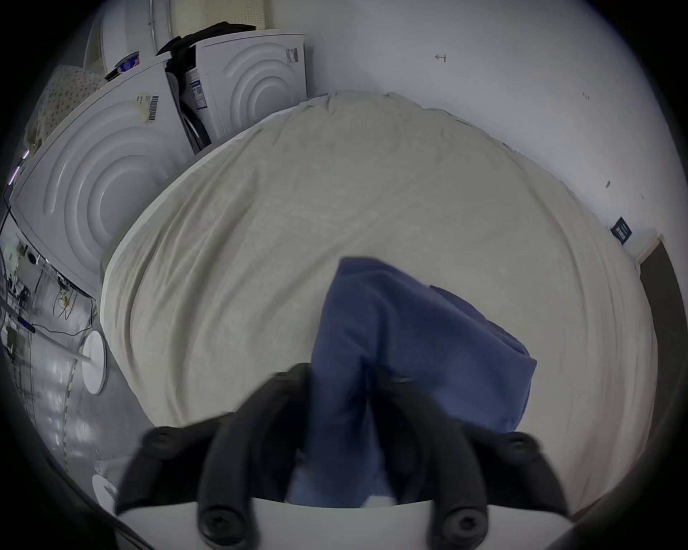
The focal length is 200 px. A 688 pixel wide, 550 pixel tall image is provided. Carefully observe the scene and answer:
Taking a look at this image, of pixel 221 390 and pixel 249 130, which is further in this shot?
pixel 249 130

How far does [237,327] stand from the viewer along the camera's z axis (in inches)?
7.09

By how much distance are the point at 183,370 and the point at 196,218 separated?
224 millimetres

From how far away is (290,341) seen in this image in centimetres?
17.8

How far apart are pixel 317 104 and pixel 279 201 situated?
533 millimetres

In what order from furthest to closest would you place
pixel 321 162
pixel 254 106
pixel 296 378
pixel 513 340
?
pixel 254 106, pixel 321 162, pixel 513 340, pixel 296 378

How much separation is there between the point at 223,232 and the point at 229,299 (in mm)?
104

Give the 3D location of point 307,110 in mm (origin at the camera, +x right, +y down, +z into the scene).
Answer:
(-111, -507, 482)

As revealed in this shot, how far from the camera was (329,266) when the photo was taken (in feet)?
0.718

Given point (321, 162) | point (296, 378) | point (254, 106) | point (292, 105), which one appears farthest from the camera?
point (292, 105)

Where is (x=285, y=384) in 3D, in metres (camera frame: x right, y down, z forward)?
(-0.027, 0.050, 0.084)

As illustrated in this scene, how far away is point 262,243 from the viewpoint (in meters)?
0.232

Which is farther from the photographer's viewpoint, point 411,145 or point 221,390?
point 411,145

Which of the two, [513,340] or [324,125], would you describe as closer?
[513,340]

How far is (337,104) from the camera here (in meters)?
0.524

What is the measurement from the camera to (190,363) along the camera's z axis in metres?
0.159

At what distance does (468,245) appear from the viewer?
0.240 m

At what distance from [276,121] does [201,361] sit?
1.891 ft

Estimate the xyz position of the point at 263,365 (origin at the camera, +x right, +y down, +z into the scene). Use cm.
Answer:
(-7.4, 8.2, 16.6)

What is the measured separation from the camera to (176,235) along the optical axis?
0.803 feet

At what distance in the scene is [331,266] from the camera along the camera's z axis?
0.219m

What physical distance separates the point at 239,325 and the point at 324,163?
0.948ft

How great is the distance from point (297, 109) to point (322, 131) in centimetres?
23.5
